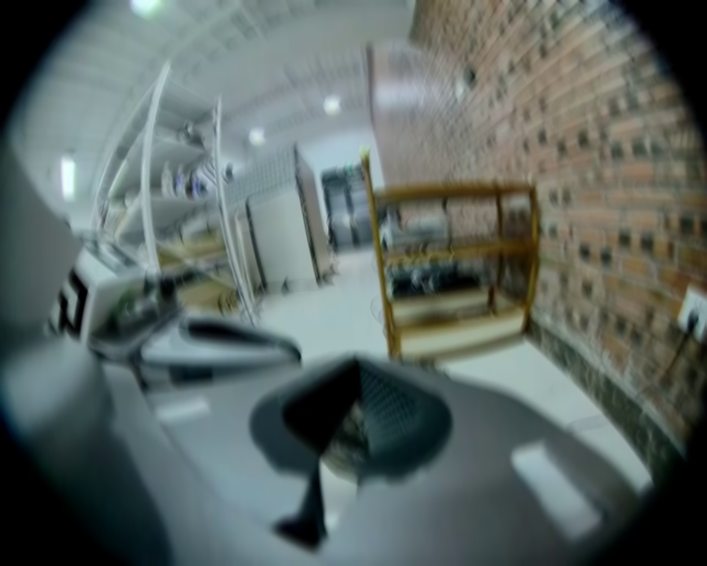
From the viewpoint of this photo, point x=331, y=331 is 1.024 metres away.
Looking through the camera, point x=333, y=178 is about 5.271 metres away.
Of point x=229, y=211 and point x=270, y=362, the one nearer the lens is point x=270, y=362.
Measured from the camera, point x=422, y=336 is 0.591 metres away.
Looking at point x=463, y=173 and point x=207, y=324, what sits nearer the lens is point x=207, y=324.
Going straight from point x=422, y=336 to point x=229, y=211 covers 3.017 metres.
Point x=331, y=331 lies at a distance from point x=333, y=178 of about 5.727 metres.
